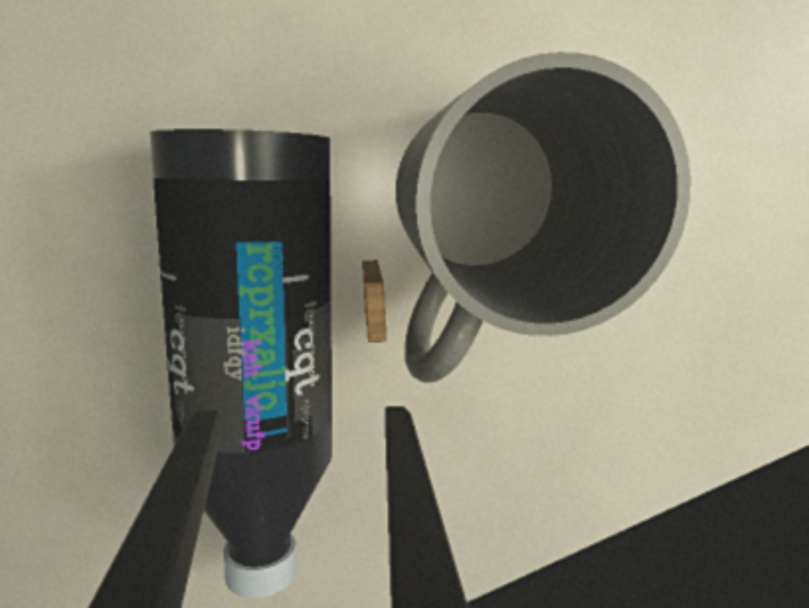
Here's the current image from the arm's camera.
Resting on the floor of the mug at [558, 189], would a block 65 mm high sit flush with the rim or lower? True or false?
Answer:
True.
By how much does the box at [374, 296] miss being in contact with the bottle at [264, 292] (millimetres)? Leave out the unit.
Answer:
12
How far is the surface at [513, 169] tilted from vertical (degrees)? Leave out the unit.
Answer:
90
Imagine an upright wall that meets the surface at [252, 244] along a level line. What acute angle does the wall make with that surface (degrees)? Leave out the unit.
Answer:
77
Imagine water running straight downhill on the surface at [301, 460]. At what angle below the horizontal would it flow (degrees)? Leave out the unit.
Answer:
43
